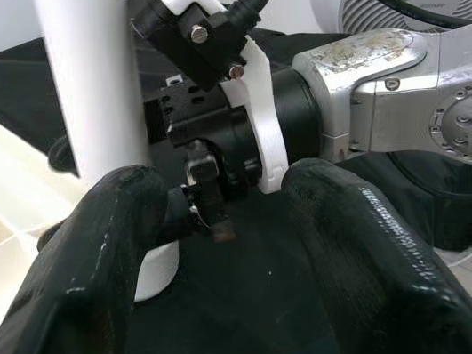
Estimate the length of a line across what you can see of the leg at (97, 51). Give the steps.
Actual size: about 3.9 cm
Edges: (51, 63), (132, 43)
Apparent size = sqrt((132 - 51)^2 + (63 - 43)^2) = 83 px
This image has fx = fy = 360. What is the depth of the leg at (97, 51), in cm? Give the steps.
Distance = focal length * actual size / apparent size = 360 * 3.9 / 83 = 16.9 cm
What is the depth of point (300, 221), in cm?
8.9
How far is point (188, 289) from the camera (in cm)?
23.2
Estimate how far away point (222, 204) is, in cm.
16.1
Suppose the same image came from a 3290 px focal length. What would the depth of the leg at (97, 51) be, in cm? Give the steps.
Distance = focal length * actual size / apparent size = 3290 * 3.9 / 83 = 154.6 cm
